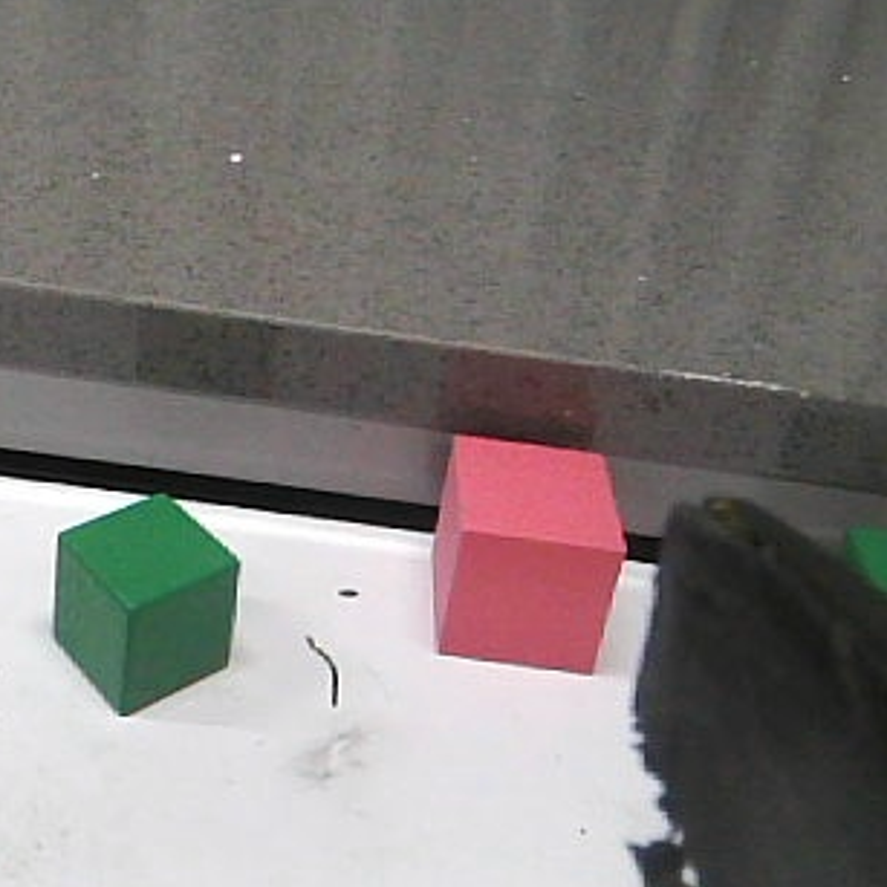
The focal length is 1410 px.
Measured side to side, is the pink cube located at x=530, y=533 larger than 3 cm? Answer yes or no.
Yes.
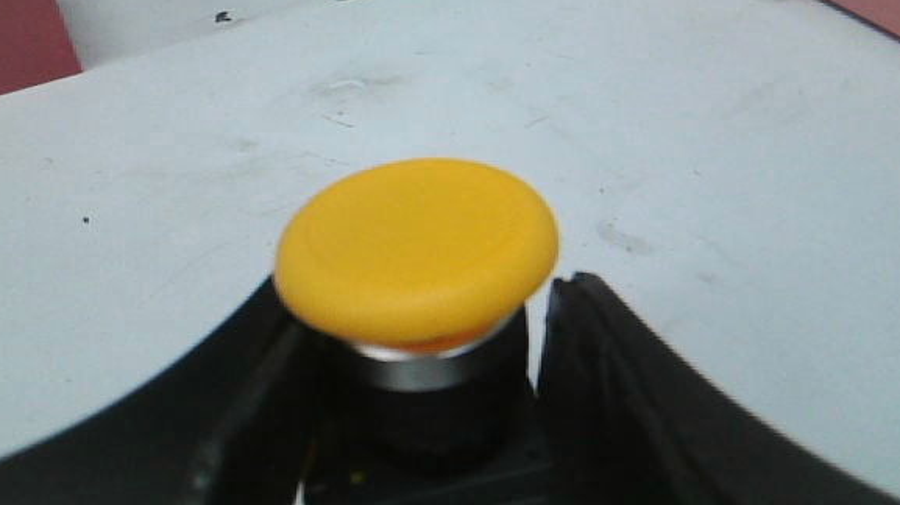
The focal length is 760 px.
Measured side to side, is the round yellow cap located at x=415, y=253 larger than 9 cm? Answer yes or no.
No.
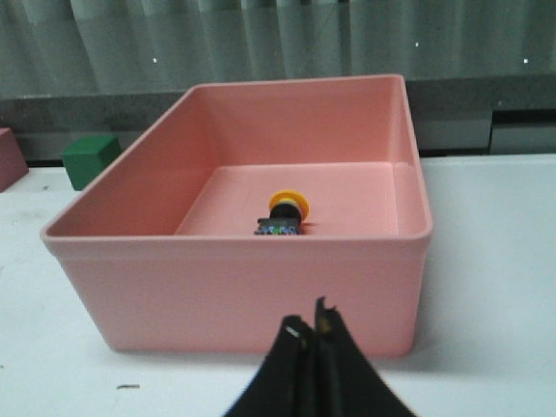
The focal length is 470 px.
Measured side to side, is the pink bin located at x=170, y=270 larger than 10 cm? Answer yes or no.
Yes.
